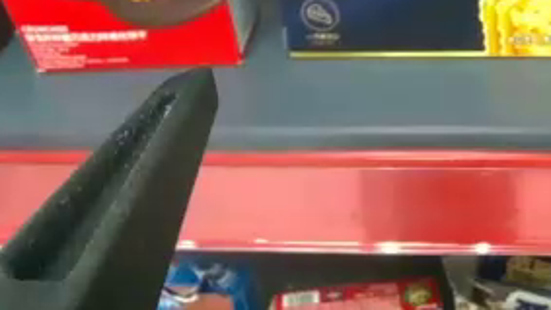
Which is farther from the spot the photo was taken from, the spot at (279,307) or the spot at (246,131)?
the spot at (279,307)

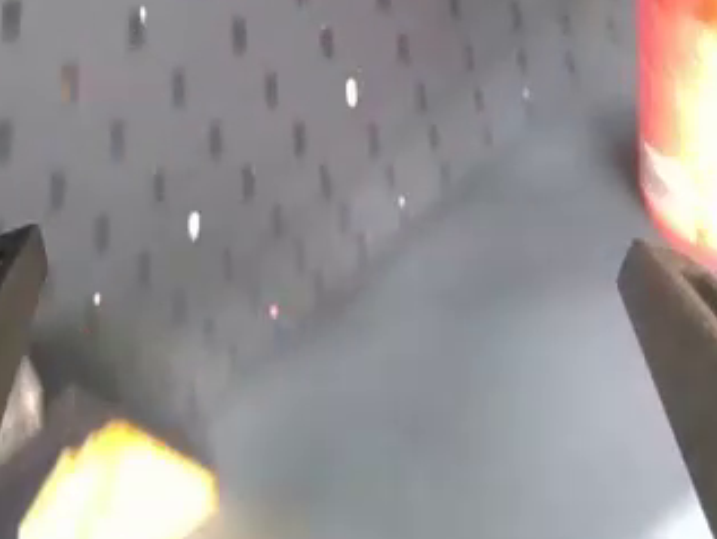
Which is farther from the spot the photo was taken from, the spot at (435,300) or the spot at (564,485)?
the spot at (435,300)

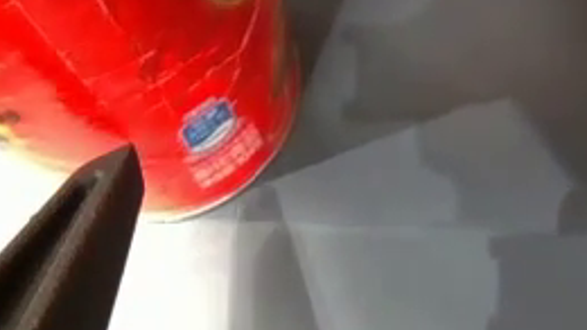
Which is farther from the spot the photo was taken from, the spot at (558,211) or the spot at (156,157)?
the spot at (558,211)

